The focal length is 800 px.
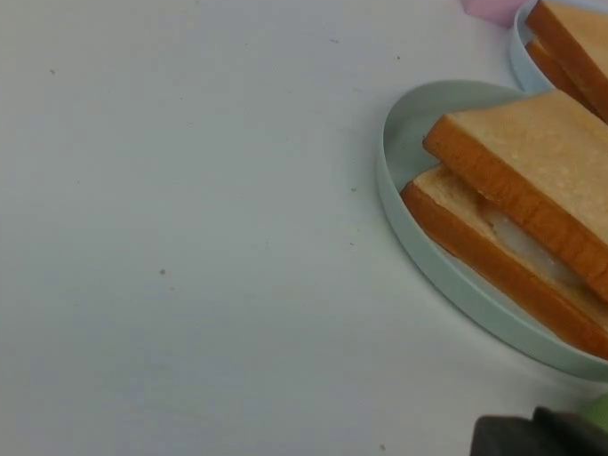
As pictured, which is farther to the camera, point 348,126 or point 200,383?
point 348,126

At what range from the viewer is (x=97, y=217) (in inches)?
12.15

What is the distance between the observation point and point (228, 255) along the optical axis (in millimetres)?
323

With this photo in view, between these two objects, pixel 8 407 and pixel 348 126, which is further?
pixel 348 126

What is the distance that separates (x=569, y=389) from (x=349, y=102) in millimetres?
190

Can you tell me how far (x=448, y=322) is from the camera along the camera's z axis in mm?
341

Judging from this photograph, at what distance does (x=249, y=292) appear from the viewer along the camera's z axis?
1.027ft

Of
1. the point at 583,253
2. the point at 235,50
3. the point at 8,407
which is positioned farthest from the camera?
the point at 235,50

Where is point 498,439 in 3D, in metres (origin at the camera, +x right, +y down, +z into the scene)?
(0.026, 0.028, 0.109)

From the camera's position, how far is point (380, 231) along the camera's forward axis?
367 mm

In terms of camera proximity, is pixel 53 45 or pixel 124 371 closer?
pixel 124 371

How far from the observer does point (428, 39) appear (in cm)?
53.6

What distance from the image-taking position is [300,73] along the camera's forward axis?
0.45m

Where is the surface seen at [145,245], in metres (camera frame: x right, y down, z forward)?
(-0.062, 0.007, 0.308)

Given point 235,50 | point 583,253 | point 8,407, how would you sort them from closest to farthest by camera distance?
point 8,407
point 583,253
point 235,50

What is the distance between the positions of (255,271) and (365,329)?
5.0cm

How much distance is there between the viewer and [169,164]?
350mm

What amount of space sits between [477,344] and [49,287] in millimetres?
174

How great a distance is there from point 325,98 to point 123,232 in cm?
16.7

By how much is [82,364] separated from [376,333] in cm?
12.2

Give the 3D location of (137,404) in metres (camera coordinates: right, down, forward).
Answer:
(-0.054, 0.057, 0.253)

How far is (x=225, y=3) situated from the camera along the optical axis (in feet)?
1.53

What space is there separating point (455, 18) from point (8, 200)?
0.38 meters
